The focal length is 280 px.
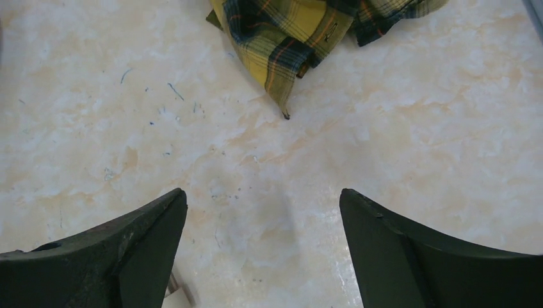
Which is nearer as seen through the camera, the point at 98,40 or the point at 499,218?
the point at 499,218

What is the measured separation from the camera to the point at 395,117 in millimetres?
270

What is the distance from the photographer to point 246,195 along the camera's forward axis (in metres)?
0.257

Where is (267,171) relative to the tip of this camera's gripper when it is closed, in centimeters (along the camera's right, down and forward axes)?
(0.0, -0.6, 11.2)

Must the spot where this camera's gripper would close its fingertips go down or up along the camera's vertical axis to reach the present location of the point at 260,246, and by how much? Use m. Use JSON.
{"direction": "down", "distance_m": 0.061}

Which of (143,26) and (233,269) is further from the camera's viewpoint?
(143,26)

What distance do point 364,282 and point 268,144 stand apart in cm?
16.7

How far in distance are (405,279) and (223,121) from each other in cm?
21.8

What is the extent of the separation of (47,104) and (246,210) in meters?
0.226

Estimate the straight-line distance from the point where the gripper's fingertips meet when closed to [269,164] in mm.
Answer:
114

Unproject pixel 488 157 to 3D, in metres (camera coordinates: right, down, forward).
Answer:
(0.208, 0.002, 0.263)

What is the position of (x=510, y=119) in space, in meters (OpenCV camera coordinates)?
(0.236, -0.036, 0.270)

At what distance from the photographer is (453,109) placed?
272 mm

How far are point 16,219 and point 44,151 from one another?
6.6cm

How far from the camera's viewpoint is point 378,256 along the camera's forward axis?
0.331 feet

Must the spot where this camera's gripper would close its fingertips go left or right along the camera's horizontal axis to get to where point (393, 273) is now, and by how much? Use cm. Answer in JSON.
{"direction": "right", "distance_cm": 4.3}

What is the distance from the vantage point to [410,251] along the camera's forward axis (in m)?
0.079

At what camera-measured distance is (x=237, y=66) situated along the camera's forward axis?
0.915 ft

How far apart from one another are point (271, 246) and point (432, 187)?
160 mm

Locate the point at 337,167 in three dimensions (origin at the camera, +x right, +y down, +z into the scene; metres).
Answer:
(0.062, 0.011, 0.262)

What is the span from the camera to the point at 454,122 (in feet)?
0.884

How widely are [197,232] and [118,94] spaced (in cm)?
15.8

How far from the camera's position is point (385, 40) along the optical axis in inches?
11.19

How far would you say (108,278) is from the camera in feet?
0.250

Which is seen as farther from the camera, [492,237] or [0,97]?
[0,97]
